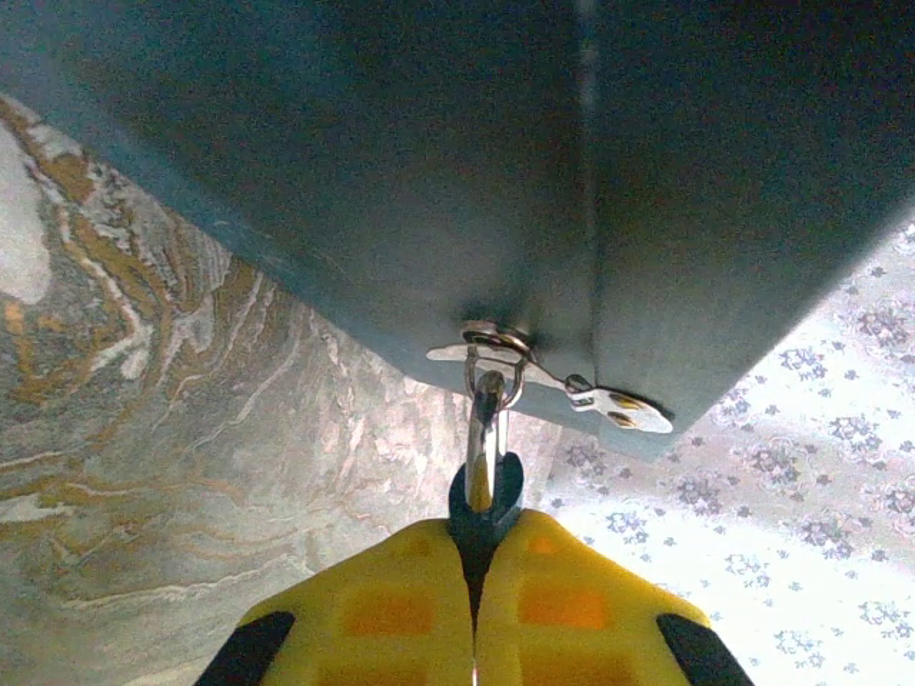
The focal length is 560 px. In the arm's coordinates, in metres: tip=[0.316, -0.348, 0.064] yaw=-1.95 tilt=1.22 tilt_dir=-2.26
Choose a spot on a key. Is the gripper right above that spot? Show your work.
Key: pixel (486, 470)
Going straight down, the gripper lands at: (239, 470)
Offset right in the image ≈ 0.006 m
Offset up in the image ≈ 0.017 m
Image right, in the arm's axes = (cos(yaw), sin(yaw)) = (cos(-1.95), sin(-1.95)) = (-0.370, -0.929)
Image up, in the arm's axes = (-sin(yaw), cos(yaw)) = (0.929, -0.370)
Move = offset right × image right + offset up × image up = 0.006 × (-0.370, -0.929) + 0.017 × (0.929, -0.370) = (0.014, -0.012) m
Target = tip + move = (0.316, -0.348) + (0.014, -0.012) = (0.330, -0.360) m
Distance to move = √(0.014² + (-0.012)²) = 0.018 m
Lined up (within 0.02 m)? 0.018 < 0.02, so yes
